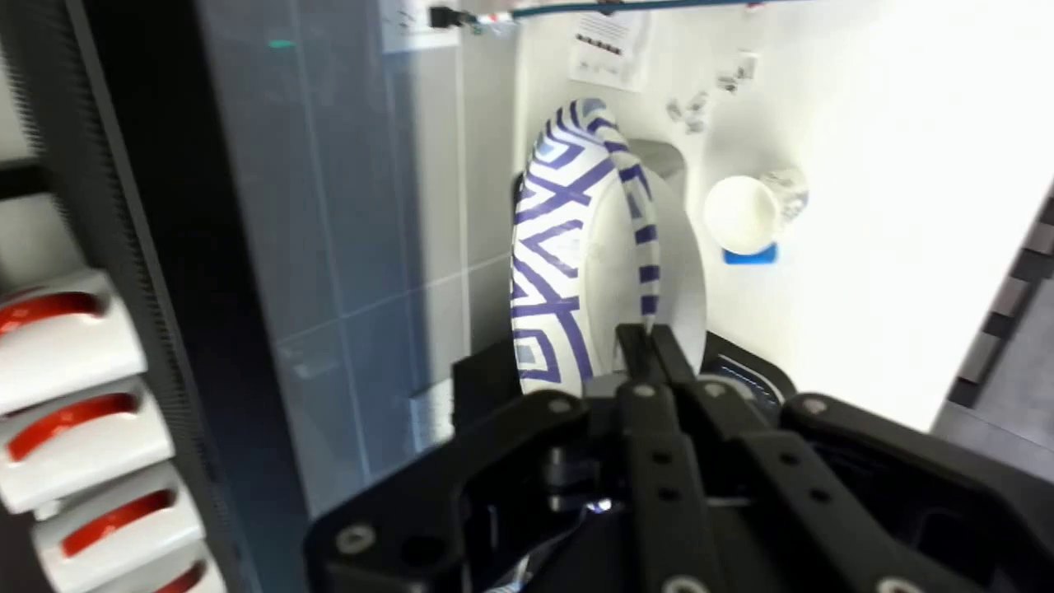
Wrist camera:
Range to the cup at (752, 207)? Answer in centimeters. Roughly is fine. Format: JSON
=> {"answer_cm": 71}
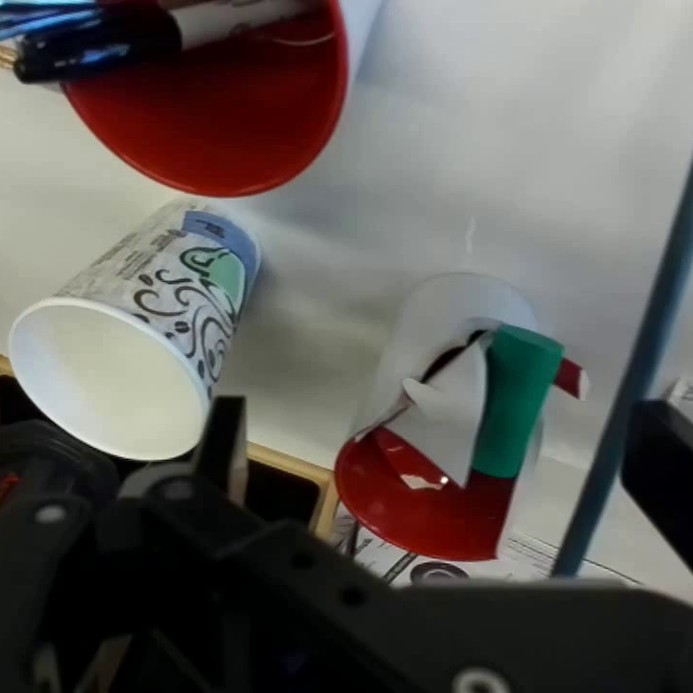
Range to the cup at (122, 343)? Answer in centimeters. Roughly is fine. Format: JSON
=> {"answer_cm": 28}
